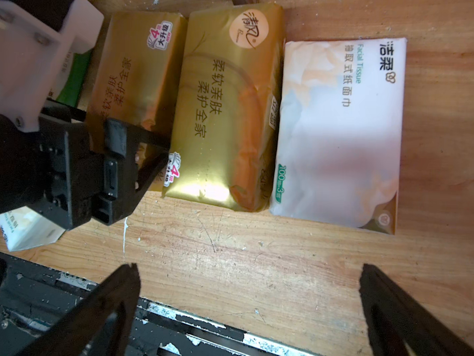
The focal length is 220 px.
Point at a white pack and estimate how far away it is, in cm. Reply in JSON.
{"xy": [341, 129], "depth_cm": 16.2}
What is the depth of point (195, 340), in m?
0.23
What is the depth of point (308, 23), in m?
0.24
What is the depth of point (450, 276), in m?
0.18
